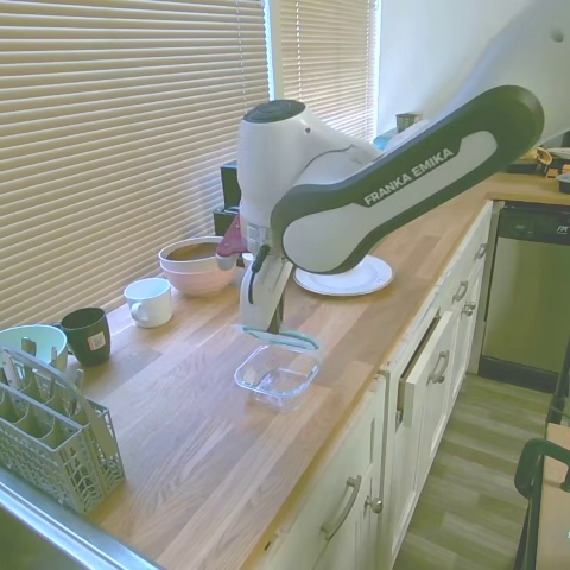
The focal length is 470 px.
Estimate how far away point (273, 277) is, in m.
0.589
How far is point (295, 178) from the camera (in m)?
0.526
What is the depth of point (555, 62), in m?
0.349
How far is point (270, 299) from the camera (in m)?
0.597
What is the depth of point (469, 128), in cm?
36.5
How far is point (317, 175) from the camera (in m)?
0.472
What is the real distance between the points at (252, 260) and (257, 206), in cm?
7.7
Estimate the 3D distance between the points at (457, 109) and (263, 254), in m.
0.280
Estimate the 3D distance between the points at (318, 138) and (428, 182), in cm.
15.2
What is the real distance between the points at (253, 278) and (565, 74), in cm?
35.6
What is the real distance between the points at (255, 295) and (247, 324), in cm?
5.0
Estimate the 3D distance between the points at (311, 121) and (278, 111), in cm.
3.7
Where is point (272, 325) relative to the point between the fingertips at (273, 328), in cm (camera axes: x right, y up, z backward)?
-0.2, 0.5, 1.8
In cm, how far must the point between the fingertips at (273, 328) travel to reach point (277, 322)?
3.3
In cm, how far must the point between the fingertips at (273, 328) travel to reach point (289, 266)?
12.0
